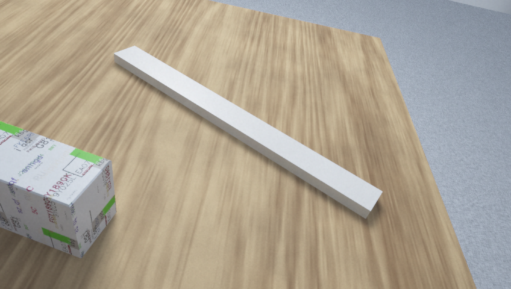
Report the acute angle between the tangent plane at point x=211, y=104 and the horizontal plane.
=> Approx. 0°.
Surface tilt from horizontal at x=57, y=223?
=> Approx. 90°.
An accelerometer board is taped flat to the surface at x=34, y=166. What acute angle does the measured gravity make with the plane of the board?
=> Approx. 90°.
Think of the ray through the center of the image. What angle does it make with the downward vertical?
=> Approx. 49°.
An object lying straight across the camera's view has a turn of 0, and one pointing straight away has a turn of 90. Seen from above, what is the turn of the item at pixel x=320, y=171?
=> Approx. 35°.
